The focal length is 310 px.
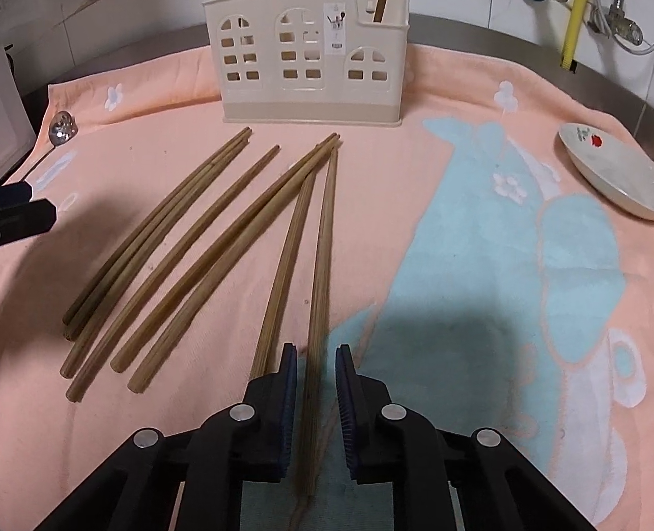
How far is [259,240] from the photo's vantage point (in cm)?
18.2

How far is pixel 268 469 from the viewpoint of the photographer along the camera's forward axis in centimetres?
6.2

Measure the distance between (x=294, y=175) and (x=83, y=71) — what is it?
0.469 metres

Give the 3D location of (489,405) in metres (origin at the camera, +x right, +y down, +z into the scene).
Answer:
(0.072, 0.061, 0.115)

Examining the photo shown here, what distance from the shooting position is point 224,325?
14.4 cm

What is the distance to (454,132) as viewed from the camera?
28.9 cm

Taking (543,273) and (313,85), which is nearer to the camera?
(543,273)

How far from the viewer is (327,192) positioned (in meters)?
0.210

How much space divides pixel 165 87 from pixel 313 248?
35.5 centimetres

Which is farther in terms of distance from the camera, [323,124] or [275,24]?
[323,124]

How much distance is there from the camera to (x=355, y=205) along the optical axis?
8.01 inches

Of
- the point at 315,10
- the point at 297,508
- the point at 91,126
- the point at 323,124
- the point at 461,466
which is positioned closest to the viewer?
the point at 461,466

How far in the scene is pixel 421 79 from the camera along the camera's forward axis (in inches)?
12.82

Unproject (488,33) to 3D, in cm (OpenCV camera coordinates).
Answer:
(20.4, -29.0, 27.1)

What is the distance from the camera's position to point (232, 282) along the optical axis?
0.530 feet

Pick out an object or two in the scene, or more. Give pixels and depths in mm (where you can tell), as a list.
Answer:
- white flowered plate (619, 179)
- holder (308, 56): 241 mm

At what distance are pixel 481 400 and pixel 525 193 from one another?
0.187 meters

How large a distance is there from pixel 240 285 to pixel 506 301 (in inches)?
5.64
